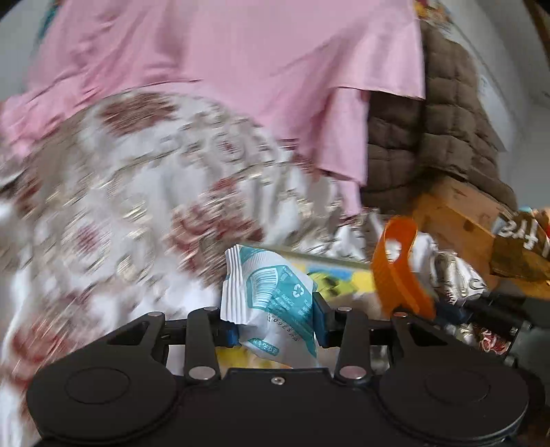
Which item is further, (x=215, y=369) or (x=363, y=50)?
(x=363, y=50)

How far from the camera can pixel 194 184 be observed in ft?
1.255

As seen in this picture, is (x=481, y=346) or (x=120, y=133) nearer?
(x=481, y=346)

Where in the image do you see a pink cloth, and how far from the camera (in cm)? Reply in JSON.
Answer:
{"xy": [258, 62], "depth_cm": 69.0}

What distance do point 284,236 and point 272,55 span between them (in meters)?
0.647

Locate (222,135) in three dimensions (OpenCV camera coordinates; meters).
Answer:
(-0.105, -0.192, 0.453)

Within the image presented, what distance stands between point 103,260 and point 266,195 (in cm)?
27.9

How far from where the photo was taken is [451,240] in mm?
520

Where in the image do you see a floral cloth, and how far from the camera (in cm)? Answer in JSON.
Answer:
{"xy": [136, 213], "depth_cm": 31.7}

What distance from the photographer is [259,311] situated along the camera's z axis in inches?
4.80

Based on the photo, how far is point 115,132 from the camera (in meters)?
0.343

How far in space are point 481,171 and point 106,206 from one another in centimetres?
90.8

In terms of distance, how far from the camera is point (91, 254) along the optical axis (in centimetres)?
25.9

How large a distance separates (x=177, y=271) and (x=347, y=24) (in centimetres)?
99.1

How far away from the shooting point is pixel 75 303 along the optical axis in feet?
0.663

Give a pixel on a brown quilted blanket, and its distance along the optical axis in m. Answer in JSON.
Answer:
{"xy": [444, 120], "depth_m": 0.491}

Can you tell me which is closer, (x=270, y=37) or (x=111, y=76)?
(x=111, y=76)

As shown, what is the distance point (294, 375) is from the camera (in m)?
0.061

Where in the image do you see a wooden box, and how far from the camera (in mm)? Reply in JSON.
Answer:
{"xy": [457, 213], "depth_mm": 510}

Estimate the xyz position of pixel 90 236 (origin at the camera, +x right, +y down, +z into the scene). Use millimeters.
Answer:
(-240, -2, 265)

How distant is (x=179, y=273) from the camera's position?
0.340 m
